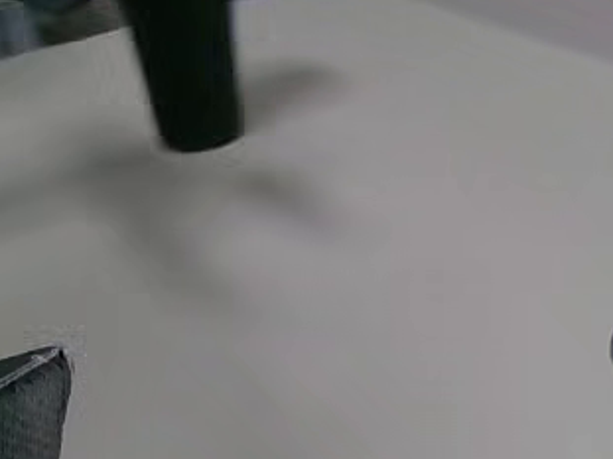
At what distance from the camera does the surface at x=243, y=166 appear? Round it. Write numbers in words.
Fifty-one centimetres

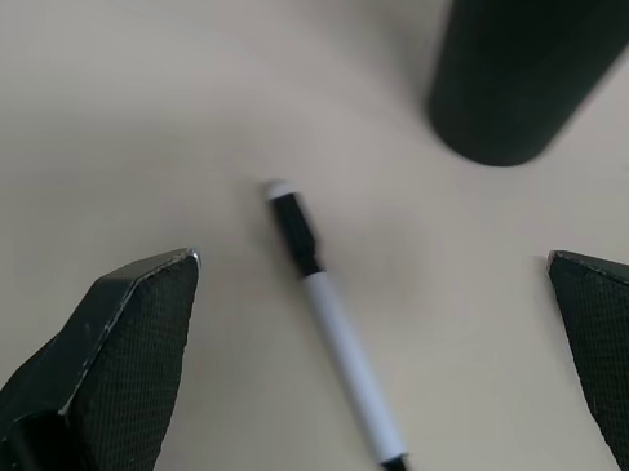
At what distance from the camera does the surface at x=299, y=289 appear? Round it. Write numbers in words.
Nineteen centimetres

